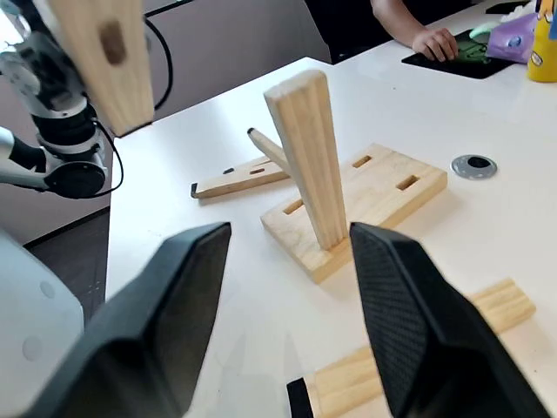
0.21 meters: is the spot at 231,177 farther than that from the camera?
Yes.
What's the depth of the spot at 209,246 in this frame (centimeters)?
Close to 7.6 centimeters.
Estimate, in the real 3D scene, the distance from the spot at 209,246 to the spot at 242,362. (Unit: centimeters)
It comes to 25.0 centimeters.
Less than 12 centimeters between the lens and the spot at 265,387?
No.
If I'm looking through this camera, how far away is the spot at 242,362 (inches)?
It's 11.0 inches away.
